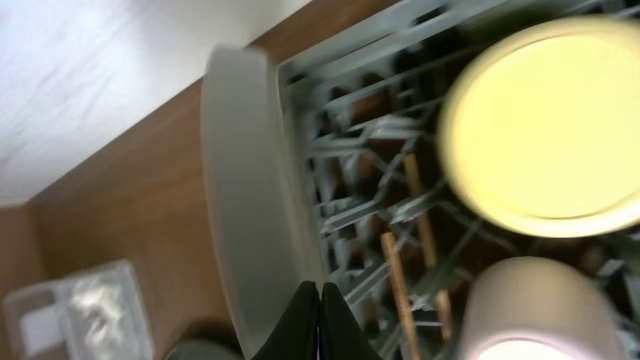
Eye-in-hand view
Along the optical axis, what's the offset from the point at (x=609, y=210) to the point at (x=107, y=28)? A rough figure will do.
Answer: 0.14m
Along the optical axis, what's the offset from the point at (x=544, y=340) to the point at (x=59, y=20)? A rough figure will do.
Answer: 0.12m
Depth reading at the point at (x=421, y=214)? A rough figure will do.
Answer: 0.26m
The point at (x=436, y=43) is how far from the camera? A rough figure will do.
Answer: 0.23m
At what distance from the camera does the point at (x=440, y=296) appear? A rough figure will do.
Answer: 0.26m
